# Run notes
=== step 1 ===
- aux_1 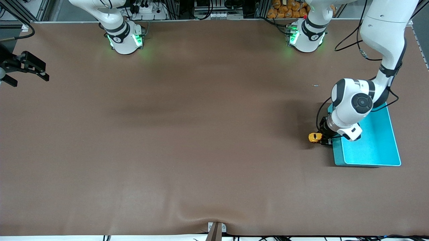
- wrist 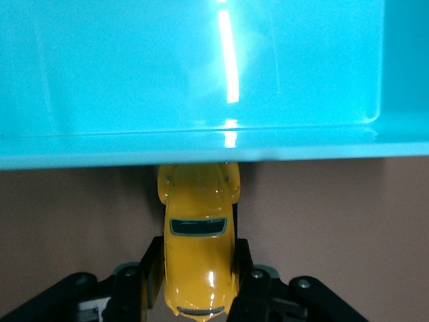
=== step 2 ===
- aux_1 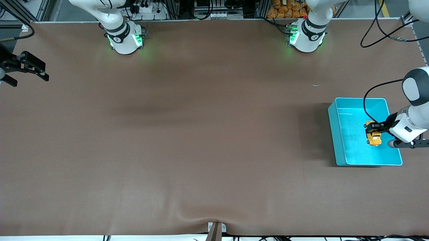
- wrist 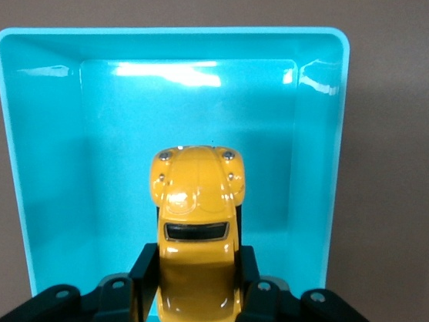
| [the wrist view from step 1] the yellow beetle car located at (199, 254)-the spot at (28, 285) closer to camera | the yellow beetle car located at (199, 254) |
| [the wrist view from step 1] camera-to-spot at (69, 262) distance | 18.4 centimetres |
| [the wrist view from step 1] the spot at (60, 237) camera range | 18.1 centimetres |
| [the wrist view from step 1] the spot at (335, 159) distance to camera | 18.5 centimetres |
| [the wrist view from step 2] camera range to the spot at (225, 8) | 28.5 centimetres |
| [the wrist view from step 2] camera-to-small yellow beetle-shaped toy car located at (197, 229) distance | 14.2 centimetres |
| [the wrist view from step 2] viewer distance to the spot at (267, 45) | 23.3 centimetres |
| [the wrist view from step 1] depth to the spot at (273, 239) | 18.9 centimetres |
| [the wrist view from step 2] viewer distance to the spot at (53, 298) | 10.7 centimetres |
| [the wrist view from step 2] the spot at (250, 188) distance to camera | 32.1 centimetres |
